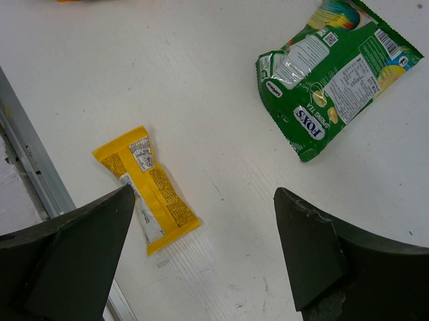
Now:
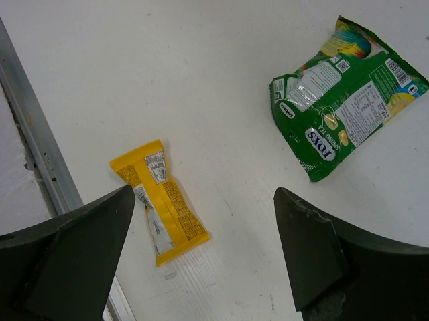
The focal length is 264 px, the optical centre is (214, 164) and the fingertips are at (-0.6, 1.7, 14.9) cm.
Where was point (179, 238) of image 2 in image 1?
[169, 226]
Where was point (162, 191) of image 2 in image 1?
[149, 179]
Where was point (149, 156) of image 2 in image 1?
[133, 143]
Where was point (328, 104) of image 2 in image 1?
[316, 81]
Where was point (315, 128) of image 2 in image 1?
[303, 106]
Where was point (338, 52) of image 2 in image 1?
[326, 24]
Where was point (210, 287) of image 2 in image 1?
[203, 273]
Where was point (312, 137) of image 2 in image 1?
[301, 116]
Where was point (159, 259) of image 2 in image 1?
[150, 247]
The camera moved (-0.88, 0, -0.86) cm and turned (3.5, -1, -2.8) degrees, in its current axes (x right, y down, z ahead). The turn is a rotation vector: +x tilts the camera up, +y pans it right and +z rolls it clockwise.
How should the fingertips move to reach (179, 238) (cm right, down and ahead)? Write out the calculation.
Match in image 1: (169, 226)
Lens distortion: small
Without the rotation = (169, 226) rotated by (-3.5, 1, 2.8) degrees = (170, 241)
Shift in x = 170 − 179 = -9 px, too small to triangulate
Depth ≈ 28.9 cm
Right of the camera = (x − centre x) × depth / focal length = (179 − 214) × 28.9 / 264 = -3.8 cm
Down from the camera = (y − centre y) × depth / focal length = (238 − 164) × 28.9 / 264 = 8.1 cm
From the fingertips = (right, down, depth) − fingertips = (-3.8, 8.1, 28.9) − (-0.6, 1.7, 14.9) = (-3.2, 6.4, 14.0) cm
Is that point where the fingertips would close? no
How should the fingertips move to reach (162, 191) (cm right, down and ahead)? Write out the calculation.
Match in image 1: (149, 179)
Lens distortion: small
Without the rotation = (149, 179) rotated by (-3.5, 1, 2.8) degrees = (153, 192)
Shift in x = 153 − 162 = -9 px, too small to triangulate
Depth ≈ 29.3 cm
Right of the camera = (x − centre x) × depth / focal length = (162 − 214) × 29.3 / 264 = -5.8 cm
Down from the camera = (y − centre y) × depth / focal length = (191 − 164) × 29.3 / 264 = 3.0 cm
From the fingertips = (right, down, depth) − fingertips = (-5.8, 3.0, 29.3) − (-0.6, 1.7, 14.9) = (-5.2, 1.3, 14.4) cm
Is that point where the fingertips would close? no
